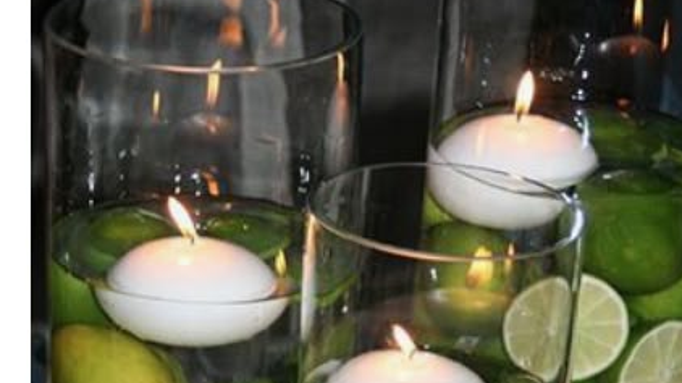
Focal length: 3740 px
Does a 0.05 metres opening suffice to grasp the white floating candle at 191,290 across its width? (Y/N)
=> N
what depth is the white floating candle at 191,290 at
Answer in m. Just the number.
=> 1.38
